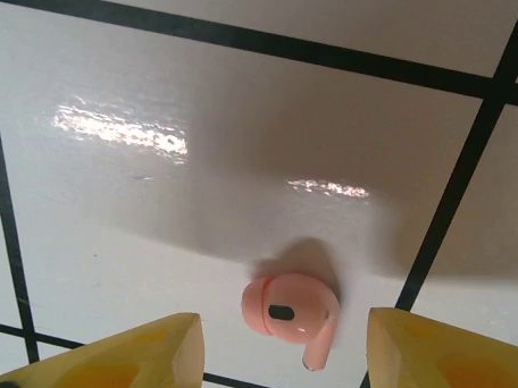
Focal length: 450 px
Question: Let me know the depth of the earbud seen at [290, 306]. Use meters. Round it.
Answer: roughly 0.10m

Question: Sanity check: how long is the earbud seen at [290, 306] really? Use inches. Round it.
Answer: roughly 1in

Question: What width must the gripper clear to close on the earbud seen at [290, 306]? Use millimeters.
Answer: roughly 16mm

